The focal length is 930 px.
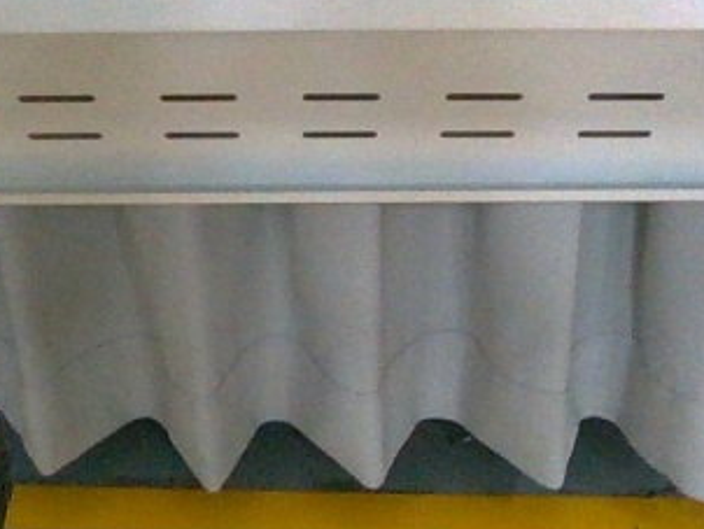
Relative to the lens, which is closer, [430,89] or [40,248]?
[430,89]

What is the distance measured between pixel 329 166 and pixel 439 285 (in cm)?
14.3

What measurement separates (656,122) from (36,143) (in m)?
0.434

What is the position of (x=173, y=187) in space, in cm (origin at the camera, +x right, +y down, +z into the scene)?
(-13.6, -5.9, 69.7)

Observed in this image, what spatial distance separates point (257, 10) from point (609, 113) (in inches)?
11.75

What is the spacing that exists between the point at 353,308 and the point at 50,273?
246 mm

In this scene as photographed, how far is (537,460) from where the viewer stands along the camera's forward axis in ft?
2.345

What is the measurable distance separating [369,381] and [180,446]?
15.4 centimetres

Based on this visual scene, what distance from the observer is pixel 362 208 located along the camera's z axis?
0.728 meters

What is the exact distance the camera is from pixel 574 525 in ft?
2.559

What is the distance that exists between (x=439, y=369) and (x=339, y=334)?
81mm

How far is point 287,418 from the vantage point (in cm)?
72.5

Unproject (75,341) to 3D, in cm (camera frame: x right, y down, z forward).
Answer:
(-21.3, 5.9, 70.5)

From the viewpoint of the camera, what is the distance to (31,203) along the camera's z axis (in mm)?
692

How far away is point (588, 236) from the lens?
29.92 inches

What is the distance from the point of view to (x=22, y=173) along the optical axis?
676mm

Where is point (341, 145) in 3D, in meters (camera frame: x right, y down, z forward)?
(-0.008, -0.086, 0.667)

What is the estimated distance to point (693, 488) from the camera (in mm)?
703

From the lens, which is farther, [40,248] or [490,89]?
[40,248]

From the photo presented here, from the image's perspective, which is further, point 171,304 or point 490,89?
point 171,304

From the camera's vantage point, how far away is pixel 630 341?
0.733 meters
